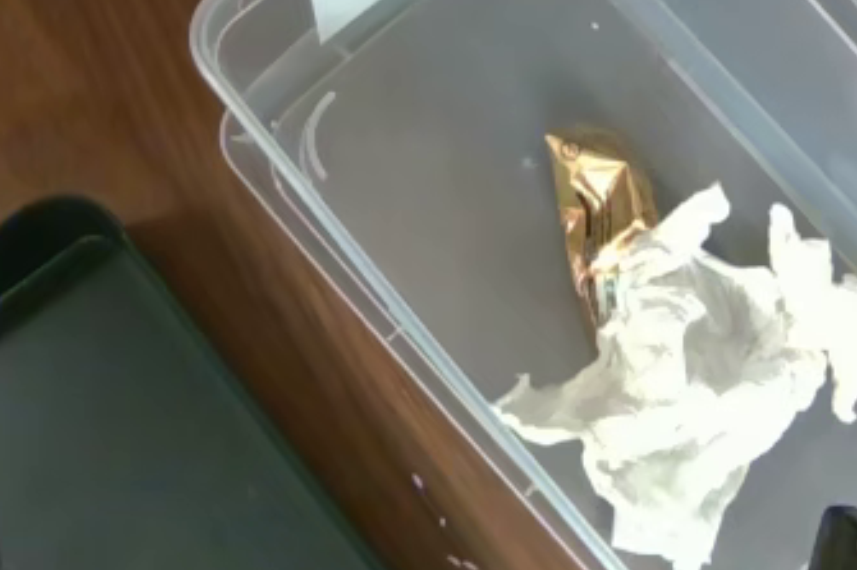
Holding the gripper in place, does the shallow black tray seen at (34, 402) have to shift left to align with it horizontally? (Y/N)
Answer: N
If the robot picked up the shallow black tray seen at (34, 402), which horizontal direction would it need to carry it to reach the gold wrapper?
Answer: right
Quick check: if the gripper pushes 140 mm straight ahead, do the fingertips go beyond the shallow black tray seen at (34, 402)? (Y/N)
Answer: N
